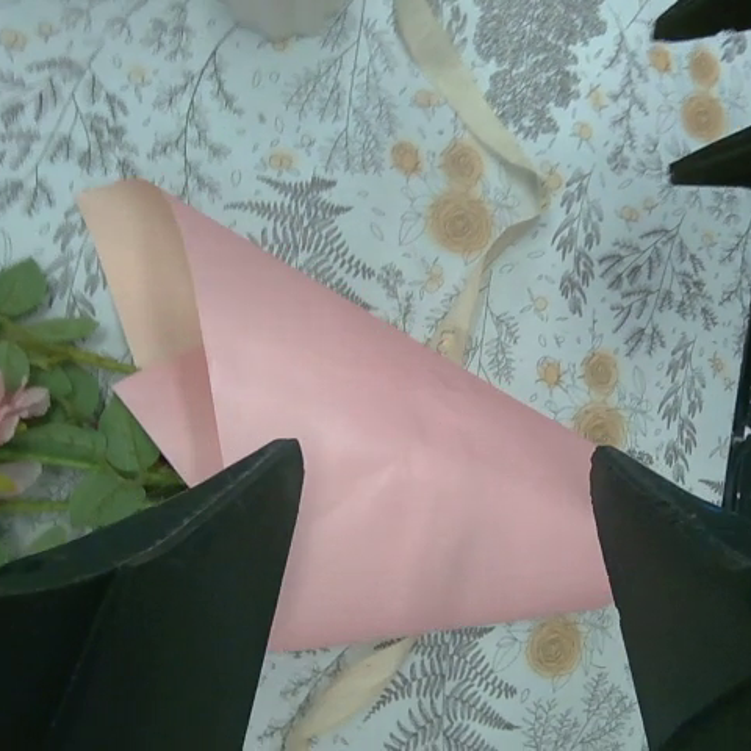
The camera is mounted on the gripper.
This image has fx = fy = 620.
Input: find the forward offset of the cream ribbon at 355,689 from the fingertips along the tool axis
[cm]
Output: 0.9 centimetres.
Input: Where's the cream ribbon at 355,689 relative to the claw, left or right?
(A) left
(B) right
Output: A
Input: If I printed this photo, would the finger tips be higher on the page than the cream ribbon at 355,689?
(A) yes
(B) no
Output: A
